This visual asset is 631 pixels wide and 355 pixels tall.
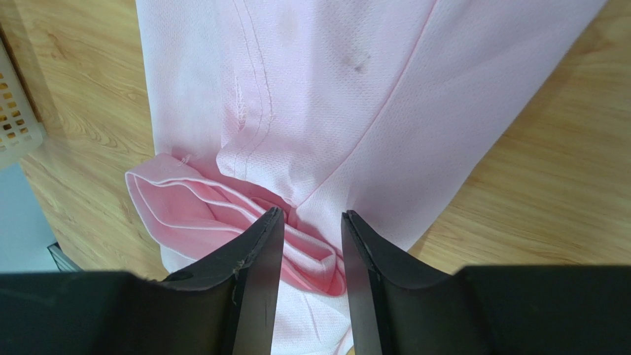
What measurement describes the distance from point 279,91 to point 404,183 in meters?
0.074

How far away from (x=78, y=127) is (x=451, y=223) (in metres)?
0.374

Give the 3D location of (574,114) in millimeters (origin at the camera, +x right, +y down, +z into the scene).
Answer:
(90, -21, 108)

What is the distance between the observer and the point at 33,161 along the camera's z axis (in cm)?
48.2

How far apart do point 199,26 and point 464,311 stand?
0.185m

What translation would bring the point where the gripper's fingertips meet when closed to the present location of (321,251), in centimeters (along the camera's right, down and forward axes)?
(0.6, 2.3, 2.2)

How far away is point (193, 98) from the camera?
0.200 meters

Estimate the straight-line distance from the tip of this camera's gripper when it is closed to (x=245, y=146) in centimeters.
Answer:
5.9

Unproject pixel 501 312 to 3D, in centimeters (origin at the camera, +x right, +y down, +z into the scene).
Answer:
(1.8, 1.3, 3.1)

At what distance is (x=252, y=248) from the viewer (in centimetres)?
9.4

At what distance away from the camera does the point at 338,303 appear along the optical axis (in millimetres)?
181

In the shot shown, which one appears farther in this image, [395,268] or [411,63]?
[411,63]

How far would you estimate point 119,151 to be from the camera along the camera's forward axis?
30.9 cm

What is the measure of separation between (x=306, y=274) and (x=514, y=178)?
110 millimetres

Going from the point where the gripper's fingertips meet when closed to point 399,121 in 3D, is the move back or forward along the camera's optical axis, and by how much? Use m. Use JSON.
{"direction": "back", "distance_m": 0.023}

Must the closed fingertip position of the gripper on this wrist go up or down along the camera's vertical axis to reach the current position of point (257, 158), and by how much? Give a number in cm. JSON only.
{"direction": "up", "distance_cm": 2.7}

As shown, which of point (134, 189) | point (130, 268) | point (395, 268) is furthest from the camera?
point (130, 268)

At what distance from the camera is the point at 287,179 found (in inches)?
6.60

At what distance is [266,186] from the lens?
0.176 meters

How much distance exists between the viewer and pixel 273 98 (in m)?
0.160

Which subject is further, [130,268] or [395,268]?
[130,268]

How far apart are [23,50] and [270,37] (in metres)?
0.336

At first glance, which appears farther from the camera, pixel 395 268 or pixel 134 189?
pixel 134 189

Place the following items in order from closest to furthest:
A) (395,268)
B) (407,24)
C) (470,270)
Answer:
1. (470,270)
2. (395,268)
3. (407,24)

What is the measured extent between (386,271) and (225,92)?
14.2 cm

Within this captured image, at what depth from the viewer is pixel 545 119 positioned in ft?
0.372

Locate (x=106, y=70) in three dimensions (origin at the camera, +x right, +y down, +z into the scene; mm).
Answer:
(-168, -87, 258)
